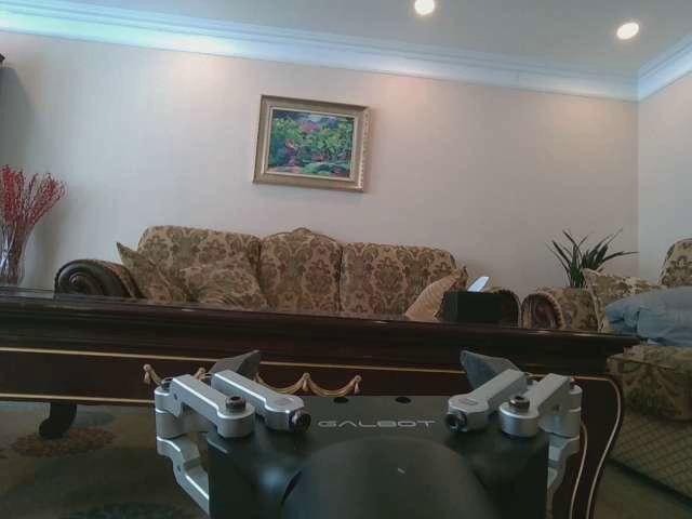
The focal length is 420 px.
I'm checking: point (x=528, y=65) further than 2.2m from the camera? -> Yes.
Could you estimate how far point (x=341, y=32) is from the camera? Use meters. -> 3.111m.
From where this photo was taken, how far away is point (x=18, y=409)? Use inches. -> 69.9in.
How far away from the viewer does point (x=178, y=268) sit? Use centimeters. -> 258.2cm.
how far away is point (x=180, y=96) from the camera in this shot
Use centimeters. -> 303.3cm.
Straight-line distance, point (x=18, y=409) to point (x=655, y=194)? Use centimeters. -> 413.0cm.
